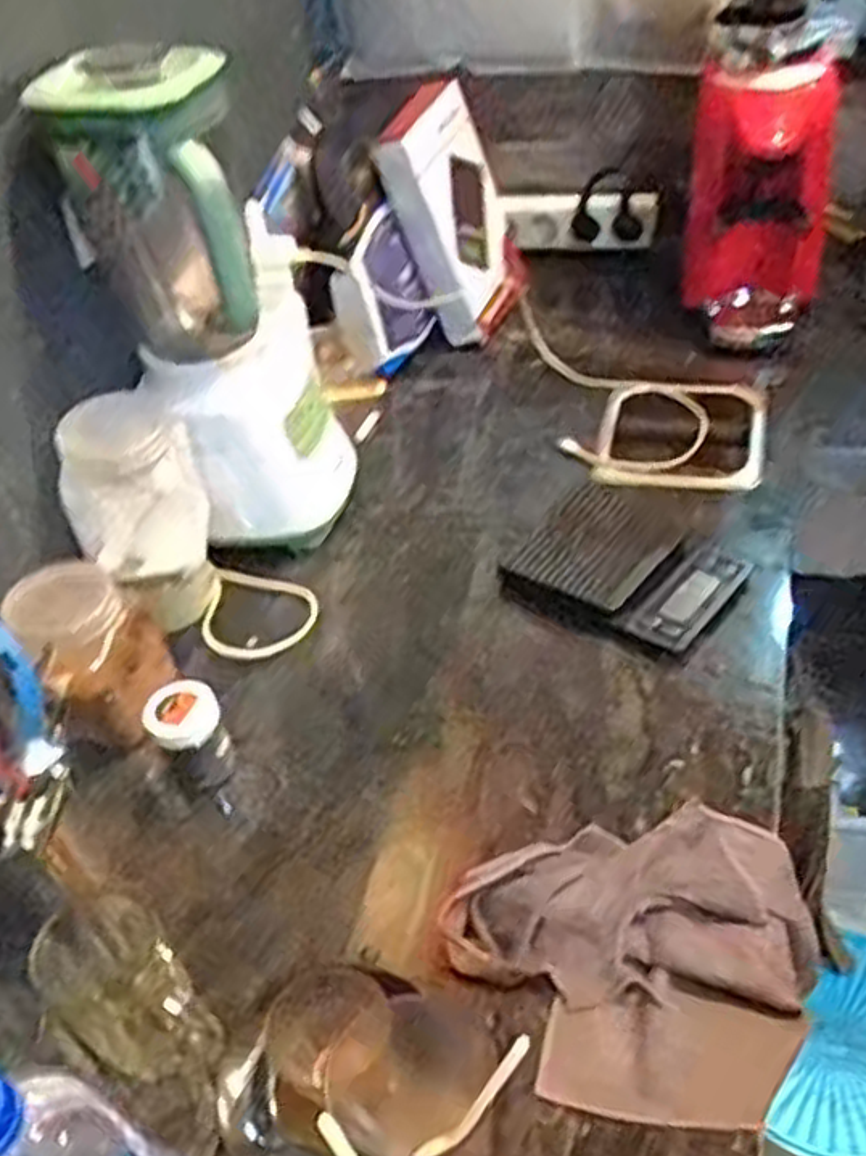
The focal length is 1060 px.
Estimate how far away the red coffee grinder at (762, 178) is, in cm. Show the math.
Edges: (777, 23), (742, 352)
True size ≈ 35.6 cm
Size in pixels = √((777 - 742)² + (352 - 23)²) = 331 px
Depth = focal length × true size / size in pixels = 1060 × 35.6 / 331 = 114.0 cm
